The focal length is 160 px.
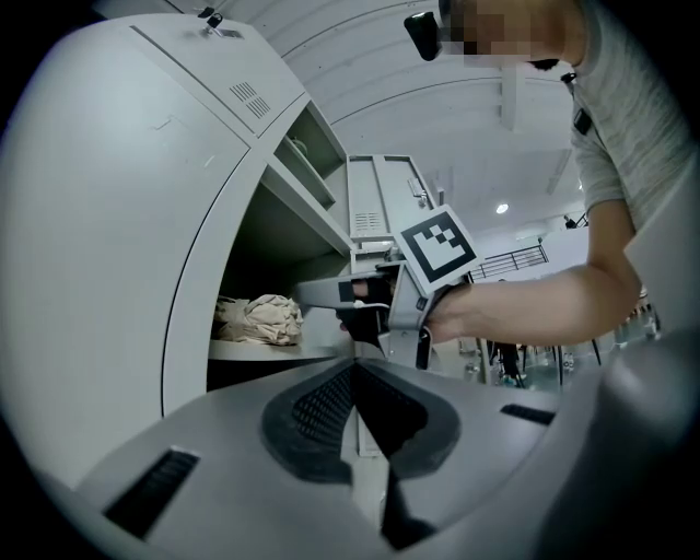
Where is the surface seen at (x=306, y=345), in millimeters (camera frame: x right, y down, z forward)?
(-101, 152, 365)

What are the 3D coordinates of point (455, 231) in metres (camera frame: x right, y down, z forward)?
(0.096, -0.045, 0.132)

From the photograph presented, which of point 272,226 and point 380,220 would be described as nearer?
point 272,226

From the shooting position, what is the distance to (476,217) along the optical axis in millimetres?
3756

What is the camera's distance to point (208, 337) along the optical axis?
92mm

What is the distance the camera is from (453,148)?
3.827 ft

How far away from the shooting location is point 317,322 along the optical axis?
37.1 cm

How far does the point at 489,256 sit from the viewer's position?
371.9 centimetres

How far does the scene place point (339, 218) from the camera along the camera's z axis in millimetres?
448

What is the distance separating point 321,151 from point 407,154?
4.102 ft

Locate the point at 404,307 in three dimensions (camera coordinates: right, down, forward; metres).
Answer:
(0.045, 0.023, 0.132)

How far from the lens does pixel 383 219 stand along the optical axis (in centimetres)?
42.2

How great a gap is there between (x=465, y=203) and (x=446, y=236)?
4814 millimetres

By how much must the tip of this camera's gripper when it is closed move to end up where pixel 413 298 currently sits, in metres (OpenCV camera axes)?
(0.045, -0.039, 0.021)

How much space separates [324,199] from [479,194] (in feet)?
14.956

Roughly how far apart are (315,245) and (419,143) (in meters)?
1.588

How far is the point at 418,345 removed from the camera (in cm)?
15.0

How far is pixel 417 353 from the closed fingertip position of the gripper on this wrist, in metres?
0.072

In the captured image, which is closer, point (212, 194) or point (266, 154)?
point (212, 194)

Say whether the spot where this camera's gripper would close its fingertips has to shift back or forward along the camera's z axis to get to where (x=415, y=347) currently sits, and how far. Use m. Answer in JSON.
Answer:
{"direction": "forward", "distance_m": 0.033}

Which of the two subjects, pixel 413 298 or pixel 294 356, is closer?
pixel 413 298

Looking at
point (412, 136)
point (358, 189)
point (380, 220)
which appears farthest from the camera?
point (412, 136)

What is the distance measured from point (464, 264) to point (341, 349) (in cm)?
27.6

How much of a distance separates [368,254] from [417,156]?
156.8 centimetres

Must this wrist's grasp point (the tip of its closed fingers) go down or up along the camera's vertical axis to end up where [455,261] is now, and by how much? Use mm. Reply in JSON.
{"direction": "up", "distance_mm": 69}

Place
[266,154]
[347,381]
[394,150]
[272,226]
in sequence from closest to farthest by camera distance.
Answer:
1. [347,381]
2. [266,154]
3. [272,226]
4. [394,150]

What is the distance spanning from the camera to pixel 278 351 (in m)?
0.198
